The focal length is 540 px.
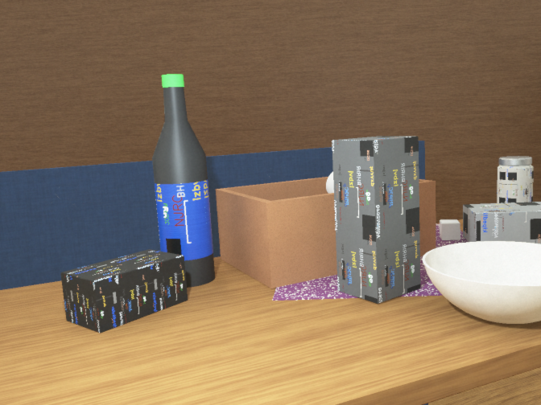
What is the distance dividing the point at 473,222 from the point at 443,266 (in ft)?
0.861

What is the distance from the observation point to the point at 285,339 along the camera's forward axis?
1.882 feet

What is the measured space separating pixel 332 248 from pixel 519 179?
0.480 metres

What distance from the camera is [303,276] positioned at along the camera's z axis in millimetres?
763

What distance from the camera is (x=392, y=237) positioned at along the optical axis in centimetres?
65.7

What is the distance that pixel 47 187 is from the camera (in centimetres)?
116.6

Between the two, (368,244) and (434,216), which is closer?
(368,244)

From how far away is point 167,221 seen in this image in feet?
2.525

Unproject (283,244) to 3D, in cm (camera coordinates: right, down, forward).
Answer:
(1.8, 5.8, 74.4)

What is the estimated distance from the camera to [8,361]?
0.571 m

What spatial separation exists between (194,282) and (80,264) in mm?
527

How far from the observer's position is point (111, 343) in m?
0.597

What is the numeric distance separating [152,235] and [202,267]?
1.649 feet

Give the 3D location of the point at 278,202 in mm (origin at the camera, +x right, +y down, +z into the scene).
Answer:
(11, 1, 733)

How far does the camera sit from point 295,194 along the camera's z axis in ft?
3.137

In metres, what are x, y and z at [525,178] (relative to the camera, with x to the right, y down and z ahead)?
(0.498, -0.047, 1.024)

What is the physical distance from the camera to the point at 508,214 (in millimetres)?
865

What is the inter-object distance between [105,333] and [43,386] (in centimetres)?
12.2

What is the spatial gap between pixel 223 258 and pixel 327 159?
22.54 inches
